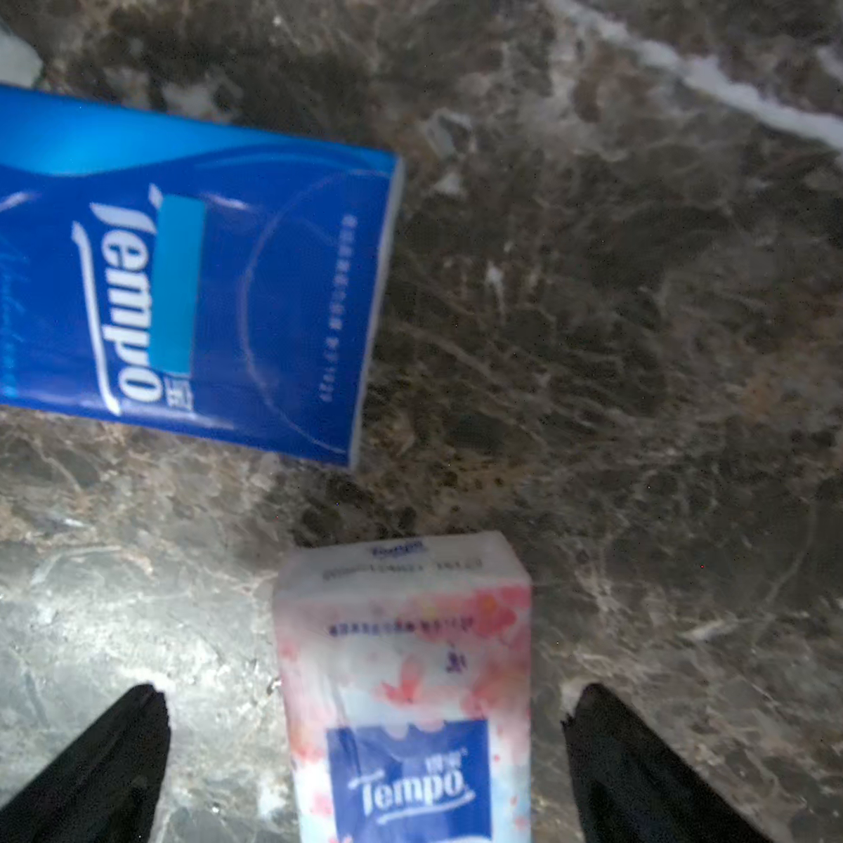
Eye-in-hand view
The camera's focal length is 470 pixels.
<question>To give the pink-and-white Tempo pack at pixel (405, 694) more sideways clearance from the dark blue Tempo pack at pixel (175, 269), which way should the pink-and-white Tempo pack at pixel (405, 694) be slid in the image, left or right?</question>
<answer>Right</answer>
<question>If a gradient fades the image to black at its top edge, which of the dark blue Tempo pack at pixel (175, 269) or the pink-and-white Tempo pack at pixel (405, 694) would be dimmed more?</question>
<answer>The dark blue Tempo pack</answer>
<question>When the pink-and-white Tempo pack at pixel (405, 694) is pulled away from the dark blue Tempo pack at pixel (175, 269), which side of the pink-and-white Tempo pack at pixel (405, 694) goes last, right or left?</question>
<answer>Left</answer>
